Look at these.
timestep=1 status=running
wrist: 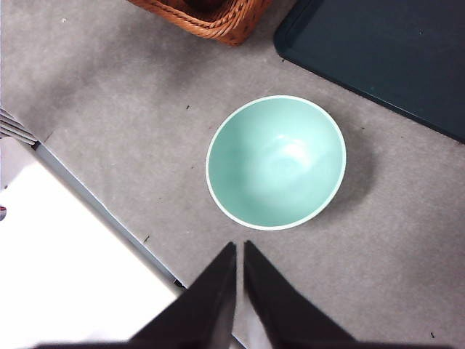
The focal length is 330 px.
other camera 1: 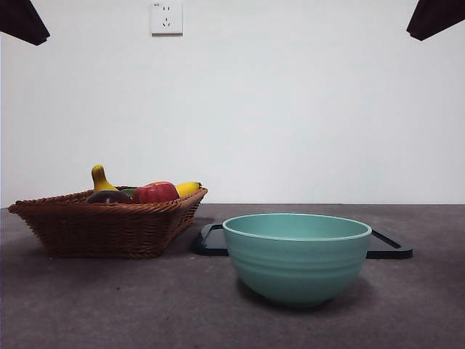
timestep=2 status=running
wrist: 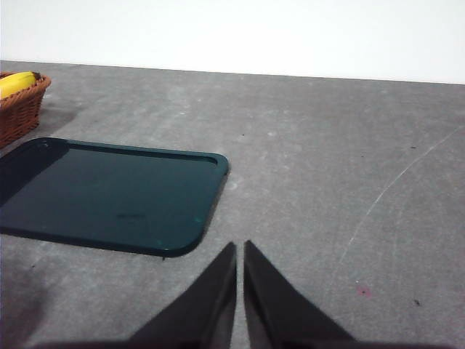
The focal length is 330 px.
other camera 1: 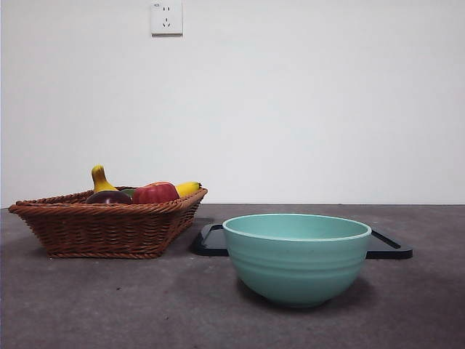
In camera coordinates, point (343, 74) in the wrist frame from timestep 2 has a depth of 26.4 inches.
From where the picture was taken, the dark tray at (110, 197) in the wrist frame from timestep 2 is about 13.2 inches away.
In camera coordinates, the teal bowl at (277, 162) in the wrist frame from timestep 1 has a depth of 13.1 inches.
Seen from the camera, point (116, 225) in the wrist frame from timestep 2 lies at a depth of 11.8 inches.
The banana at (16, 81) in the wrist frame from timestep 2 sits 17.2 inches from the camera.
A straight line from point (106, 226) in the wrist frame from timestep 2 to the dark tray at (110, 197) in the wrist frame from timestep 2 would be 1.8 inches long.
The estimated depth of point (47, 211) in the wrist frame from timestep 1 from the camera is 16.4 inches.
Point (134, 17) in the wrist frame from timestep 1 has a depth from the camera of 18.4 inches.
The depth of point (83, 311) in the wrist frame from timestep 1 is 14.0 inches.
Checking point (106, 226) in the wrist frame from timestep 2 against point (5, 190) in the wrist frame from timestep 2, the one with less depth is point (106, 226) in the wrist frame from timestep 2.
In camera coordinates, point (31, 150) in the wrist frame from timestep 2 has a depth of 16.3 inches.
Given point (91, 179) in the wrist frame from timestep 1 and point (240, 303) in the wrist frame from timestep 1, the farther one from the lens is point (91, 179) in the wrist frame from timestep 1.
